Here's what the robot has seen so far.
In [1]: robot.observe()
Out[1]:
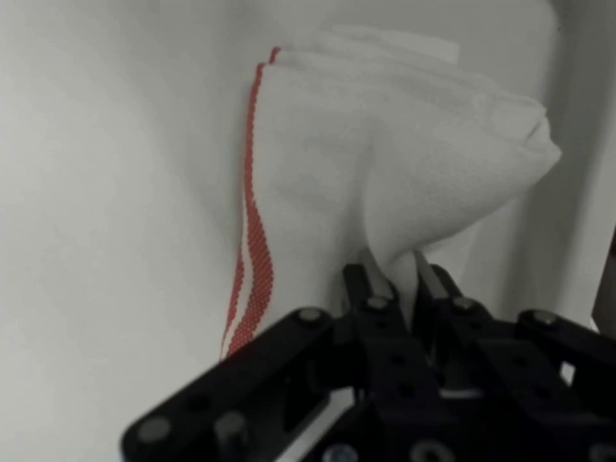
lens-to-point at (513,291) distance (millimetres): 188
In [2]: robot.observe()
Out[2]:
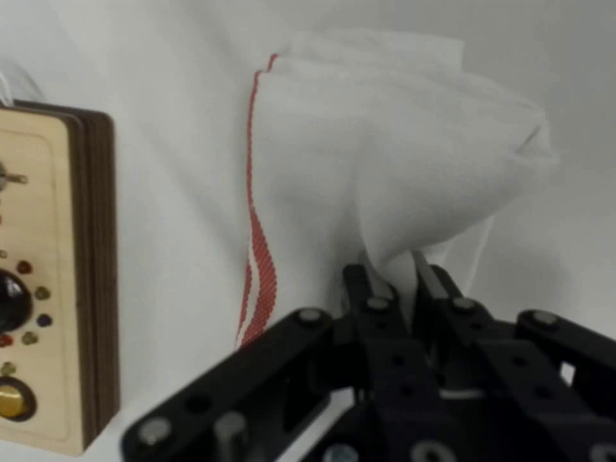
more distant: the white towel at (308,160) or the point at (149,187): point at (149,187)
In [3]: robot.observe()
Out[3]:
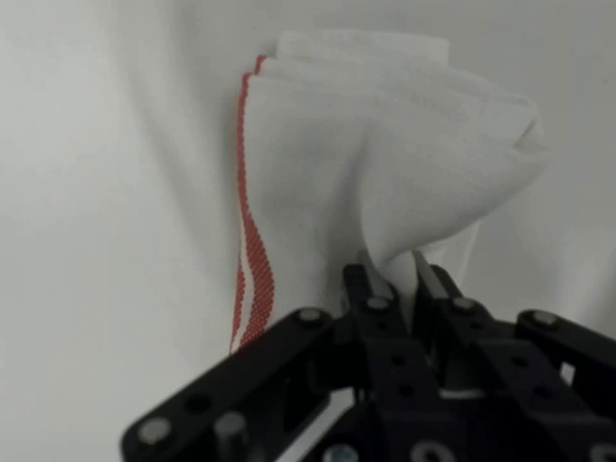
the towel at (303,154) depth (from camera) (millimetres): 163
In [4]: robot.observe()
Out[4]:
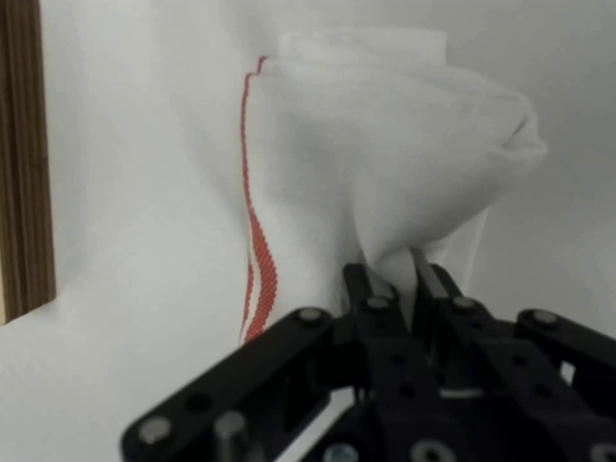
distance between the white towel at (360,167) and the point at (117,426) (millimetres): 209
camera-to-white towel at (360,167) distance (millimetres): 156
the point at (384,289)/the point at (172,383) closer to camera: point at (384,289)
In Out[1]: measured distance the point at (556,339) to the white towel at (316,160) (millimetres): 91
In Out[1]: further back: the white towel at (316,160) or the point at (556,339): white towel at (316,160)
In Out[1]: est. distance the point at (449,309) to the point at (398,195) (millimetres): 39
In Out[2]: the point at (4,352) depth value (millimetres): 202
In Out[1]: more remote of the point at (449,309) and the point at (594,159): point at (594,159)
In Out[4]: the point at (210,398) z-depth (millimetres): 90
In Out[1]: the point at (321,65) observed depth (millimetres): 167
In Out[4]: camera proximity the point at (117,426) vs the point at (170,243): point at (170,243)
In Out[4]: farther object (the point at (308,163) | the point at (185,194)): point at (185,194)
